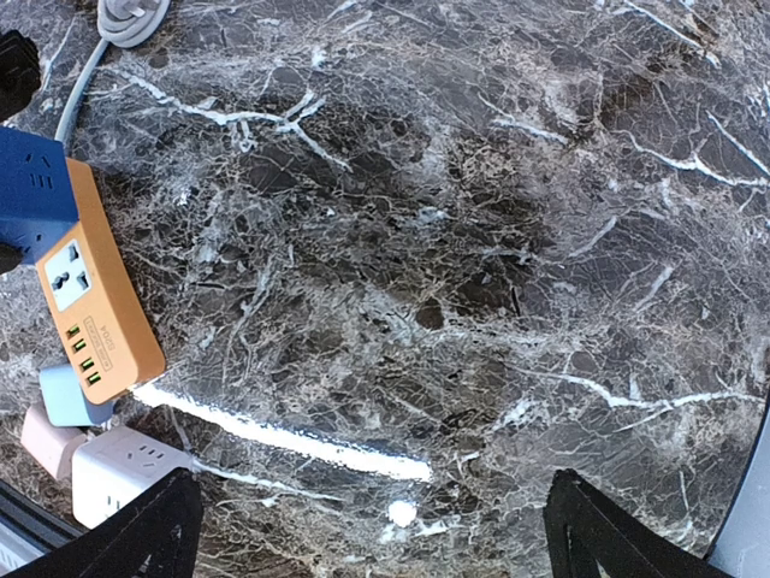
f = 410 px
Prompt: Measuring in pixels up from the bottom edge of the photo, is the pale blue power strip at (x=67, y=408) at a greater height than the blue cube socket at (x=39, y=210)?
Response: no

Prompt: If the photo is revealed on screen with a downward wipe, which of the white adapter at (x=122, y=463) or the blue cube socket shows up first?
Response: the blue cube socket

